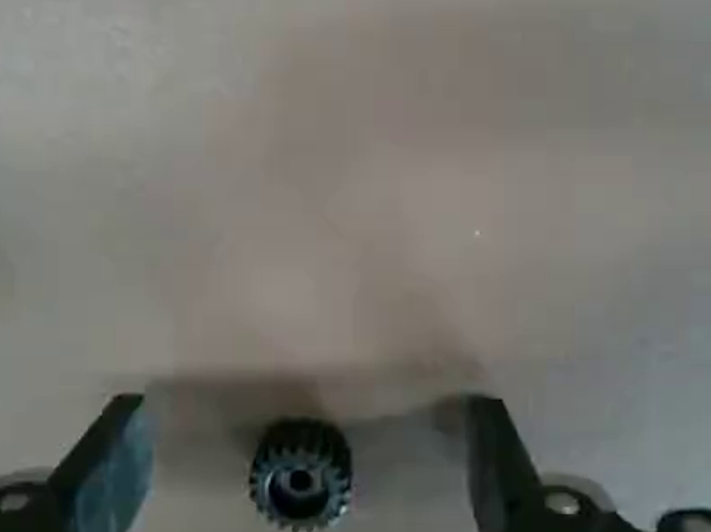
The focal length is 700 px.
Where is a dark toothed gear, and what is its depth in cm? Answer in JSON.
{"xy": [299, 470], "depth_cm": 14.8}
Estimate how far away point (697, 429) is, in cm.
14.8
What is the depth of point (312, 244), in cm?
14.6
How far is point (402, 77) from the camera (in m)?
0.138
